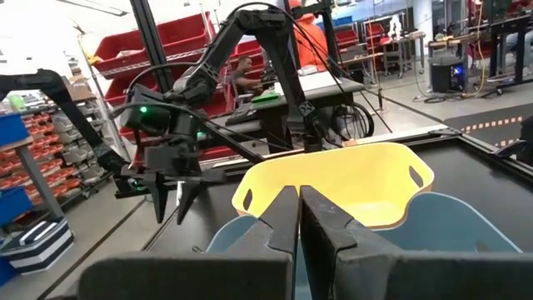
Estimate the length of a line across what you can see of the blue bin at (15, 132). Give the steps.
Physical size ~ 26.2 cm
Opposite edges: (6, 115), (15, 141)
Size in pixels = sqrt((15 - 6)**2 + (141 - 115)**2) = 28 px
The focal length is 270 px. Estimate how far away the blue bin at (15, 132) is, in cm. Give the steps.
Distance from the camera = focal length * physical size / size in pixels = 270 * 26.2 / 28 = 252.6 cm
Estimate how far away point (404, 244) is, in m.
0.339
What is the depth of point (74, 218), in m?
3.309
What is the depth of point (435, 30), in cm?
430.9
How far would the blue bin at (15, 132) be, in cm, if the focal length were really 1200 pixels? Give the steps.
Distance from the camera = focal length * physical size / size in pixels = 1200 * 26.2 / 28 = 1122.9 cm
